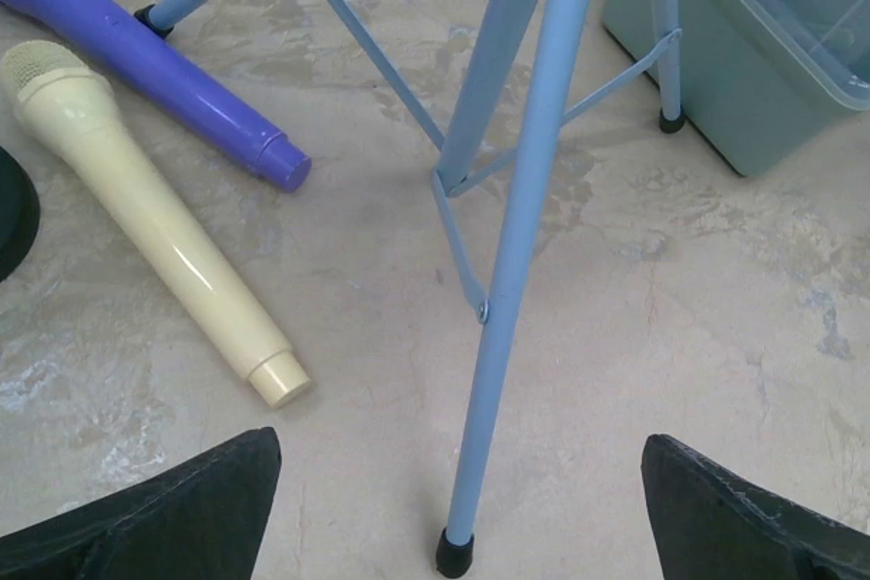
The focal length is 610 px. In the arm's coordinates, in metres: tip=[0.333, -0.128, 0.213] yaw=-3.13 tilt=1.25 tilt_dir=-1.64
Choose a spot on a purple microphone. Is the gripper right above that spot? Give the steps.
Purple microphone: at (213, 112)
Going straight down, the gripper lands at: (383, 529)
Gap right in the picture ~ -0.117 m
Gap up in the picture ~ 0.222 m
Picture right, in the arm's axes = (cos(yaw), sin(yaw)) = (cos(-3.13), sin(-3.13)) = (-1.000, -0.012)
Picture up, in the arm's axes = (-sin(yaw), cos(yaw)) = (0.012, -1.000)
Move = gap right * picture right + gap up * picture up = -0.117 * (-1.000, -0.012) + 0.222 * (0.012, -1.000) = (0.120, -0.221) m
New position = tip + move = (0.333, -0.128) + (0.120, -0.221) = (0.453, -0.349) m
Distance to move = sqrt(0.120**2 + (-0.221)**2) = 0.251 m
Lined up (within 0.02 m)? 0.251 >= 0.02, so no
